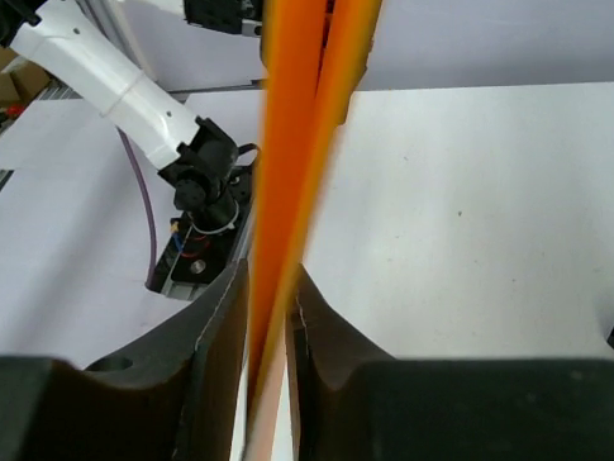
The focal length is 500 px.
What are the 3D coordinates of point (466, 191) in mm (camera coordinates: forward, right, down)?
(621, 197, -48)

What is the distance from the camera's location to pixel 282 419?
19.04 inches

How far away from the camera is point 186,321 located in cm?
9.4

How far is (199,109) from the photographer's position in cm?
84.8

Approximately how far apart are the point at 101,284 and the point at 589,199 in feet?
1.994

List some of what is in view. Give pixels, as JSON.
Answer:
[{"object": "orange sheets", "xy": [319, 56]}]

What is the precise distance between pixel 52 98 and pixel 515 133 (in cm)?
91.8

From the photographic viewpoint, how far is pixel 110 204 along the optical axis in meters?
0.748

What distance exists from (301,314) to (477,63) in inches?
28.95

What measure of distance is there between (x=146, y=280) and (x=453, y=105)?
0.499 metres

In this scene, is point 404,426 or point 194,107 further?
point 194,107

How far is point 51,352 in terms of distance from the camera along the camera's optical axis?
0.590 metres

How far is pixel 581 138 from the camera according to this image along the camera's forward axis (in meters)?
0.637

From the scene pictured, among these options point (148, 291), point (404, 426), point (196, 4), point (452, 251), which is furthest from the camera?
point (148, 291)

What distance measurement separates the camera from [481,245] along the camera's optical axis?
567mm

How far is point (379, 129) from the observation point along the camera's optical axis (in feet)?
2.392

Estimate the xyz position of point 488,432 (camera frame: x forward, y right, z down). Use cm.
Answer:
(3.1, 1.1, 1.2)

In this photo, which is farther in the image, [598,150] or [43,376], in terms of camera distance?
[598,150]
